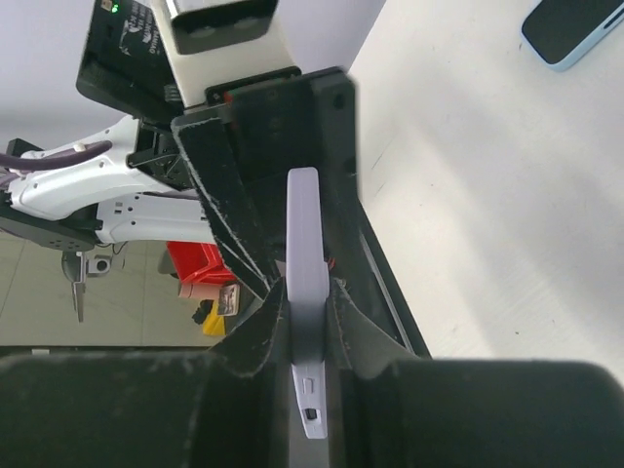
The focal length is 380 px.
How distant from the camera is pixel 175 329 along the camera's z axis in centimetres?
268.2

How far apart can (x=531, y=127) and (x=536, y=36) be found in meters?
0.080

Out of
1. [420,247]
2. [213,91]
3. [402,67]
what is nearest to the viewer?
[213,91]

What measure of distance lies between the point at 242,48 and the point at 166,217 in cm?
34.1

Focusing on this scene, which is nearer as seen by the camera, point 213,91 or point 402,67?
point 213,91

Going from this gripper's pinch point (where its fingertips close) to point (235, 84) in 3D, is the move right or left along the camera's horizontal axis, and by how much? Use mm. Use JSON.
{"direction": "left", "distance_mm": 35}

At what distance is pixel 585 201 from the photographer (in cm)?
29.8

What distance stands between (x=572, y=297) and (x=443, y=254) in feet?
0.455

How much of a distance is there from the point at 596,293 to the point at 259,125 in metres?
0.277

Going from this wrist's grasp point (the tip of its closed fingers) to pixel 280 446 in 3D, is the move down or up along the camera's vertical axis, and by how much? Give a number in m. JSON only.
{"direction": "down", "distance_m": 0.024}

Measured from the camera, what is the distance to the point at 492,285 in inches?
14.12

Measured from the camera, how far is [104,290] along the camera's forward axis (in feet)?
8.397

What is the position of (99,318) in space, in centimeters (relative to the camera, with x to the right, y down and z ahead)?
(-139.1, 51.6, 246.3)

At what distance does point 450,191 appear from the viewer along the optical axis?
419mm

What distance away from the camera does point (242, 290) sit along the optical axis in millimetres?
907

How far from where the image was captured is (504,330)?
0.343 meters

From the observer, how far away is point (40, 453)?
0.029m

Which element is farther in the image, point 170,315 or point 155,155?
point 170,315

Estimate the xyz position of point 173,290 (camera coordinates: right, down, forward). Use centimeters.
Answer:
(-103.4, 37.5, 280.1)

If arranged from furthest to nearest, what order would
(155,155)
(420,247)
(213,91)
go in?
1. (420,247)
2. (155,155)
3. (213,91)

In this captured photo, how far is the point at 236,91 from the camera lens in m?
0.169

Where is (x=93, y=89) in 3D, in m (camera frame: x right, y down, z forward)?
(-0.126, -0.086, 0.216)

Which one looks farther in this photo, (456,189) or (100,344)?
(100,344)

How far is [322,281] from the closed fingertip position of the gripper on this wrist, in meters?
0.035

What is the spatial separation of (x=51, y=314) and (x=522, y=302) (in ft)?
8.923

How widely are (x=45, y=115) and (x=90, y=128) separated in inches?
2.83

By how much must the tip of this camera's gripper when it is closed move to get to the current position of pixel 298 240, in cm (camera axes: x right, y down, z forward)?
(-0.3, -1.7, -2.5)
